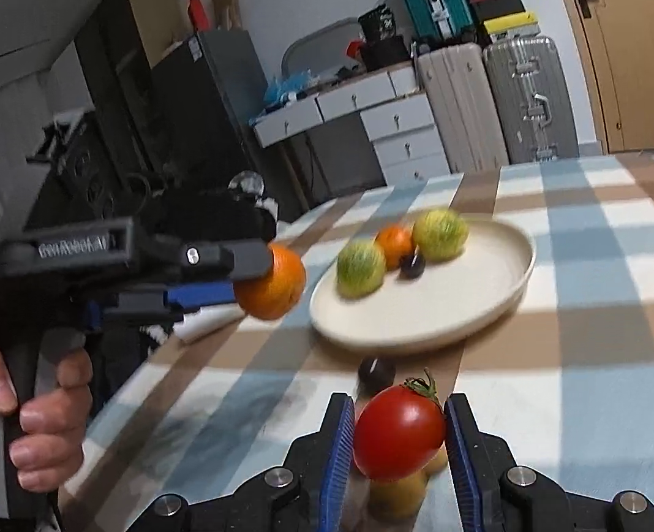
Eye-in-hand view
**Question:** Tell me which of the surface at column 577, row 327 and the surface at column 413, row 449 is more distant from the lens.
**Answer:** the surface at column 577, row 327

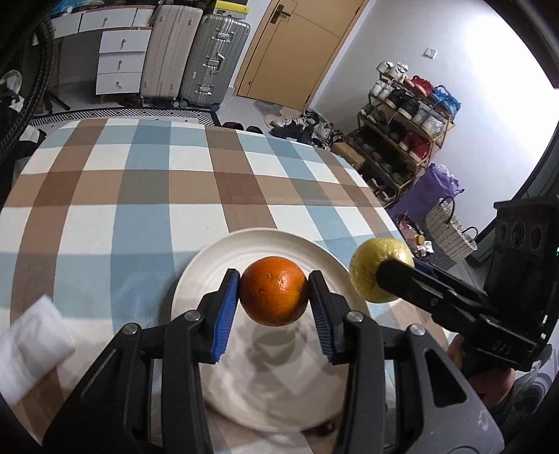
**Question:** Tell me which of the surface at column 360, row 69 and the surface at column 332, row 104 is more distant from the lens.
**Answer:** the surface at column 332, row 104

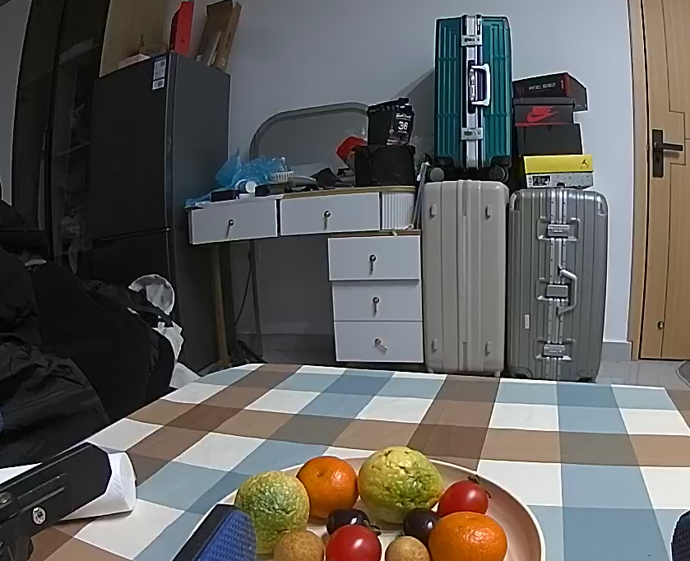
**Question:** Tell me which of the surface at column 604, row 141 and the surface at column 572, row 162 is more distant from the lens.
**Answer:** the surface at column 604, row 141

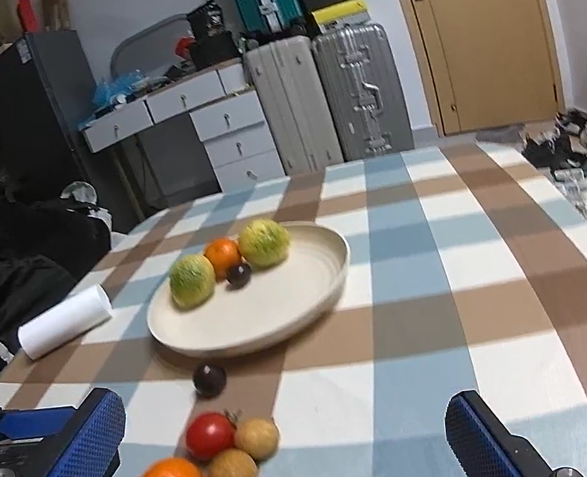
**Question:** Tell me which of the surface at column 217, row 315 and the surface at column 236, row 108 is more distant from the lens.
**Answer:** the surface at column 236, row 108

